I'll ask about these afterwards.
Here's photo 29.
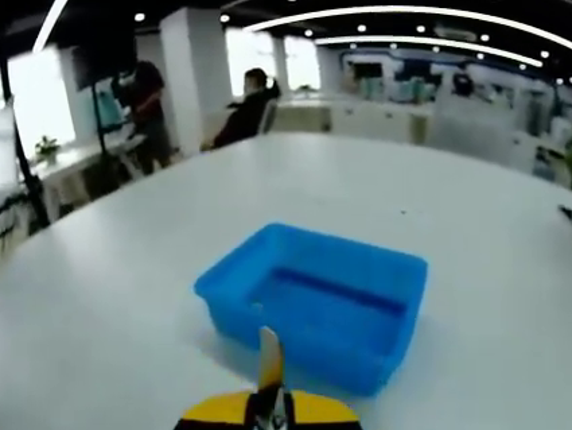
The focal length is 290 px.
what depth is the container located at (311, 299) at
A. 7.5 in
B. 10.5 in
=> B.
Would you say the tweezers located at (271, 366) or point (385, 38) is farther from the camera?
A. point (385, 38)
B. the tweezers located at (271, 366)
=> A.
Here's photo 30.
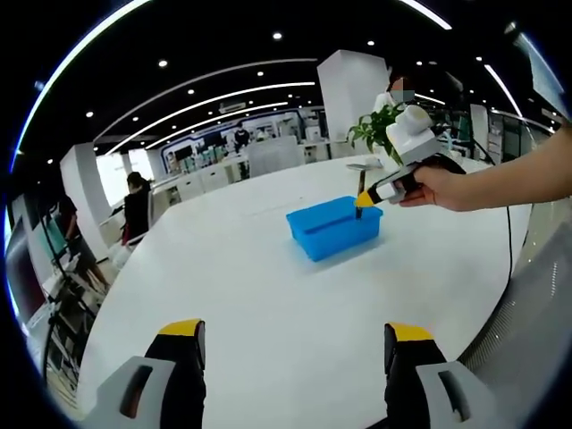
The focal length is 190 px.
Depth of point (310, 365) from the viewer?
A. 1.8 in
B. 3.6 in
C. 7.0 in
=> C.
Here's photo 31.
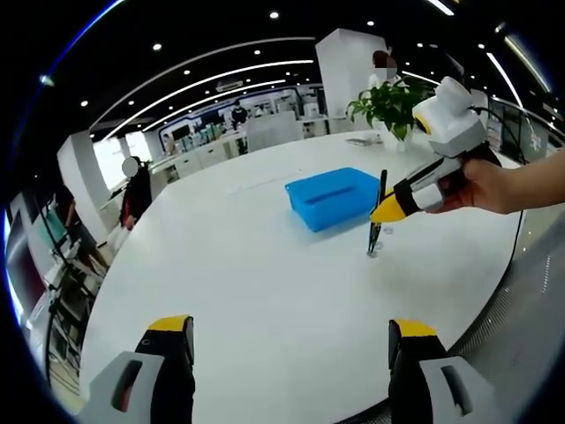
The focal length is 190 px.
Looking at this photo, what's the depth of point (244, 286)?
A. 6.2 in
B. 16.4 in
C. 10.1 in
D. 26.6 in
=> C.
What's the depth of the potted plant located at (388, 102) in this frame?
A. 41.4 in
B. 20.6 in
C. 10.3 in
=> B.
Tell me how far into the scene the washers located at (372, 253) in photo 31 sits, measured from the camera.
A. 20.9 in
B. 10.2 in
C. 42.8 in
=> B.
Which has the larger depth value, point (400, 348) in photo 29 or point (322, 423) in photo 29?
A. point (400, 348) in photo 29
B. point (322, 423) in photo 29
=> A.
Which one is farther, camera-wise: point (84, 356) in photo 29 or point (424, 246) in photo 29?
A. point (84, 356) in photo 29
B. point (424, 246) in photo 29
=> B.
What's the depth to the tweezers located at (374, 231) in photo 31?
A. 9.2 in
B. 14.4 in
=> A.
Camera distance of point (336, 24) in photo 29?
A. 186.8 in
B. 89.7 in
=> A.
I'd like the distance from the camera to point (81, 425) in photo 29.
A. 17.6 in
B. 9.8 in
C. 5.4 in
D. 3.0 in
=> C.
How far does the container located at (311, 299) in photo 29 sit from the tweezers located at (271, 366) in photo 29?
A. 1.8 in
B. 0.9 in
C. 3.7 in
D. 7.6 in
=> D.
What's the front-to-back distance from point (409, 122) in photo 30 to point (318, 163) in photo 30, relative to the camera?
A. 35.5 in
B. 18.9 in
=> A.
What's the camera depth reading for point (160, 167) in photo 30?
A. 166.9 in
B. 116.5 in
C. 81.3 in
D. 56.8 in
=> A.
